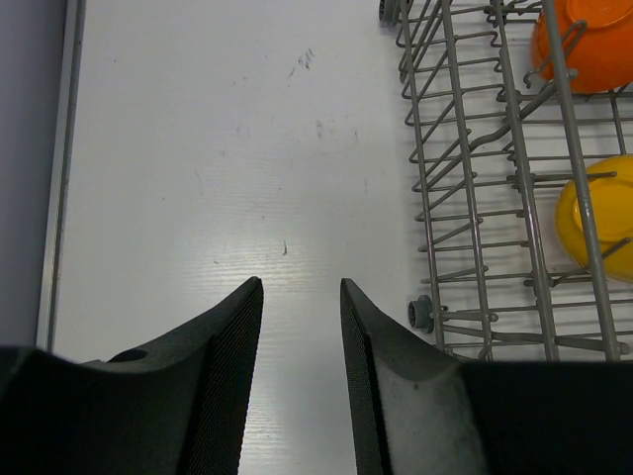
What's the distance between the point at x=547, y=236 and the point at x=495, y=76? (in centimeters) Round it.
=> Estimated: 19 cm.
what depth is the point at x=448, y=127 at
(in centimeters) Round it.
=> Somewhere near 42 cm.
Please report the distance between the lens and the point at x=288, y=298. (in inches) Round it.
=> Roughly 15 in from the viewpoint.
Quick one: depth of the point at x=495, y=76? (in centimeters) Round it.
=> 43 cm from the camera.
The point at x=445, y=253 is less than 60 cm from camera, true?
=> Yes.
